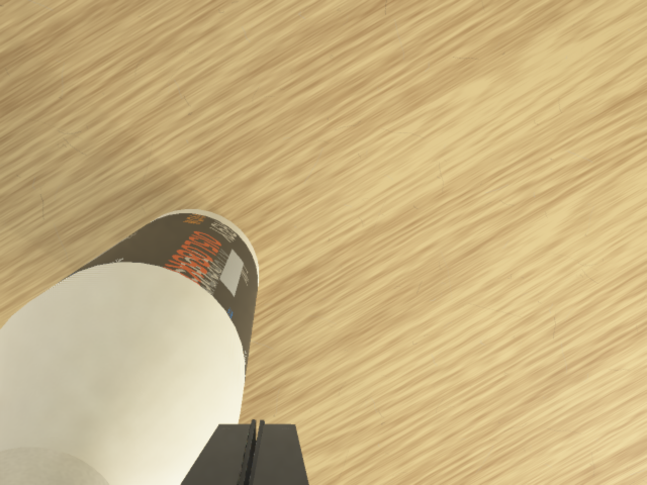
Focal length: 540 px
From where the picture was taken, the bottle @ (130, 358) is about 11.6 cm away.
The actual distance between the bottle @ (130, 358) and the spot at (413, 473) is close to 22.7 cm.
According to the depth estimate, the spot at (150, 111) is 25.1 cm from the camera.
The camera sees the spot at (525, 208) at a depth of 27.4 cm.
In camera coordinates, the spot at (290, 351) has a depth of 27.8 cm.
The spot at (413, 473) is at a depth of 29.7 cm.
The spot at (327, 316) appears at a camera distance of 27.6 cm.
